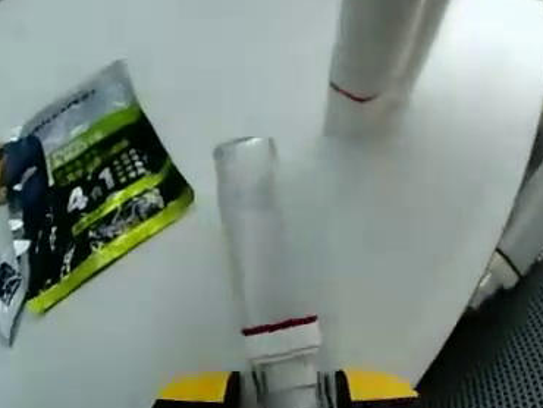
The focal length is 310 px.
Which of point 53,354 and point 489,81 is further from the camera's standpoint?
point 489,81

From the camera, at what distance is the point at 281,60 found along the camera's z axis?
20.0 centimetres

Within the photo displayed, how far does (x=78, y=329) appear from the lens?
0.406ft

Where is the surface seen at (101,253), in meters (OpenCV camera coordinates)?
(-0.086, 0.023, 0.140)

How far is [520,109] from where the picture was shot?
0.190m

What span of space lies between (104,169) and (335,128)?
5.27 inches

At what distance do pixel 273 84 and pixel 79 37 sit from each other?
0.744 feet

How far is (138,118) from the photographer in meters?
0.178

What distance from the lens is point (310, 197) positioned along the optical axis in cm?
15.2

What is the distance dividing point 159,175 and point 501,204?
0.198 m

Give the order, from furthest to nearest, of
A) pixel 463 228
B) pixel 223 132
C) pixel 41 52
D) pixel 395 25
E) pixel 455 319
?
pixel 41 52
pixel 223 132
pixel 463 228
pixel 455 319
pixel 395 25

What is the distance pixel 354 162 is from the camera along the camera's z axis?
0.162 m

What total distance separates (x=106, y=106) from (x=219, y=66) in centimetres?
8.2

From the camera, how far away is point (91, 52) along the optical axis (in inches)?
8.82

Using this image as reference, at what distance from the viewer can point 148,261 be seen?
0.139 meters

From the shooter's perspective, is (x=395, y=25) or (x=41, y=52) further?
(x=41, y=52)

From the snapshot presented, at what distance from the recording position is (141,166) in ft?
0.529

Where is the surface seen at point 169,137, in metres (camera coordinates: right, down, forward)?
(-0.059, -0.040, 0.171)

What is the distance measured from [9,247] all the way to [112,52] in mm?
175

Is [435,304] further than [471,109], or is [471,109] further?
[471,109]

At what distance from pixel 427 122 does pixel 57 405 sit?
0.269 meters

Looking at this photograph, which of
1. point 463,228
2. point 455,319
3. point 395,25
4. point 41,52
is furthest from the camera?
point 41,52

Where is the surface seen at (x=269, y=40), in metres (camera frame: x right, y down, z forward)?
(-0.002, -0.124, 0.212)
